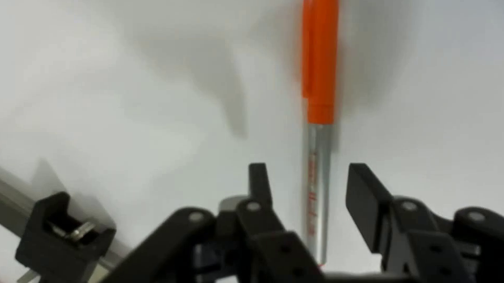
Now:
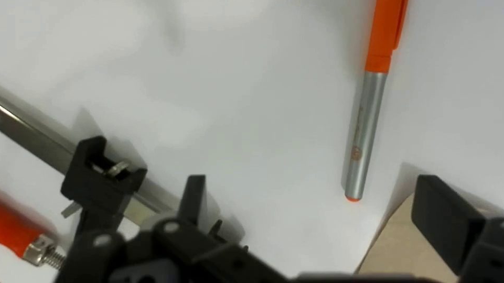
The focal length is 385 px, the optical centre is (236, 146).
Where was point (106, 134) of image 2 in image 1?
[70, 190]
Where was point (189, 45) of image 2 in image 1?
[161, 91]
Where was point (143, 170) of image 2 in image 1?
[111, 230]
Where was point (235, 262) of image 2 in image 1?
on the gripper
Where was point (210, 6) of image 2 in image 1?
[184, 47]
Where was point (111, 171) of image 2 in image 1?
[74, 234]
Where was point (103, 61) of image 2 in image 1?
[64, 108]
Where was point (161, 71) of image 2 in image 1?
[130, 120]
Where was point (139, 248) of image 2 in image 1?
on the gripper
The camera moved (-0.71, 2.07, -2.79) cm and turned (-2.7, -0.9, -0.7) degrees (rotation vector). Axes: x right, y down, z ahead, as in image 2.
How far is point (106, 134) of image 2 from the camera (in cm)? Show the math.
In image 1: (70, 190)
Lens distortion: small
With the camera's turn undone = (70, 190) rotated by (2.7, 0.9, 0.7) degrees = (77, 170)
Disparity in y = 170 - 134 = 36 px
Pixels from centre = 170 - 146 = 24 px
Depth = (focal length × move down - pixels from centre × move ahead) / disparity = (385 × 2.07 - 24 × (-2.79)) / 36 = (796.95 - (-66.96)) / 36 = 863.91 / 36 = 24.0 cm
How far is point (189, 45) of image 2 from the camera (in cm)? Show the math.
In image 1: (161, 91)
Lens distortion: small
With the camera's turn undone = (161, 91) rotated by (2.7, 0.9, 0.7) degrees = (167, 72)
Disparity in y = 72 - 45 = 27 px
Pixels from centre = 72 - 146 = -74 px
Depth = (focal length × move down - pixels from centre × move ahead) / disparity = (385 × 2.07 - (-74) × (-2.79)) / 27 = (796.95 - 206.46) / 27 = 590.49 / 27 = 21.9 cm
